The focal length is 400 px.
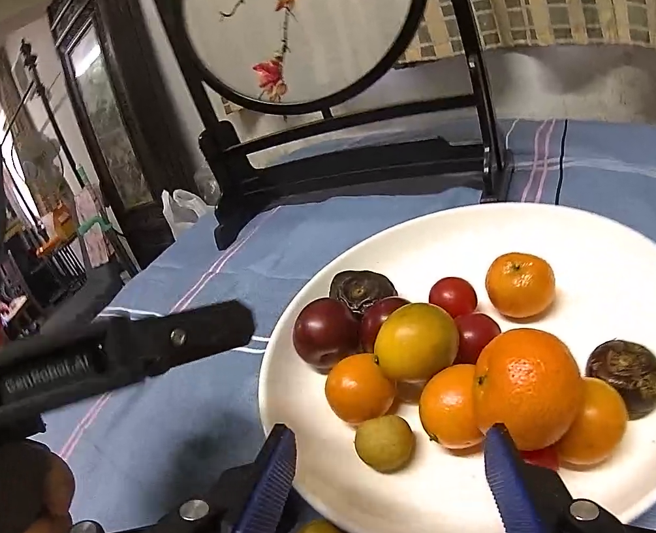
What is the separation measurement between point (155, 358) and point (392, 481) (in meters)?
0.122

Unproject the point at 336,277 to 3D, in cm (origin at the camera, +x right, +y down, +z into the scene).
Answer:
(0.6, 0.7, 27.6)

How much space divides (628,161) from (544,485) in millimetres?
430

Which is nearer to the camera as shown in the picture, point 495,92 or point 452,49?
point 452,49

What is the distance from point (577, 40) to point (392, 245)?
789mm

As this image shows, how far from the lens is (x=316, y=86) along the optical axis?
408mm

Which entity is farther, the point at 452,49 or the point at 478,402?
the point at 452,49

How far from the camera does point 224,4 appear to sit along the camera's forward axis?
0.382 m

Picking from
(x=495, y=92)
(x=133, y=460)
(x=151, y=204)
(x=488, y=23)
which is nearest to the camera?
(x=133, y=460)

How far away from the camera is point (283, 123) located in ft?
4.361

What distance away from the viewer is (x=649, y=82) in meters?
0.668

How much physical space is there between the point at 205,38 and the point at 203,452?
0.440 metres

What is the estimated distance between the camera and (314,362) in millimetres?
228

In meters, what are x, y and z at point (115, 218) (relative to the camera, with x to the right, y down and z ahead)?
(-1.054, -0.269, 1.789)

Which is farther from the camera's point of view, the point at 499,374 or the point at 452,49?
the point at 452,49

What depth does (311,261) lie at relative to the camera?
38.7 centimetres

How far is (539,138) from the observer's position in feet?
1.484

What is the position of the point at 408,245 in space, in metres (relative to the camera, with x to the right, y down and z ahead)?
(0.061, -0.016, 0.301)

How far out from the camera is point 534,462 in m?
0.123

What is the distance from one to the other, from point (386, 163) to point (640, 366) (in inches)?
13.21

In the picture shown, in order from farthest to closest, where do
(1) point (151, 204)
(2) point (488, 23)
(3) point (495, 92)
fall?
(1) point (151, 204), (3) point (495, 92), (2) point (488, 23)

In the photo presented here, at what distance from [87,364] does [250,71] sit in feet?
1.367

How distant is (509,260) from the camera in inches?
8.63
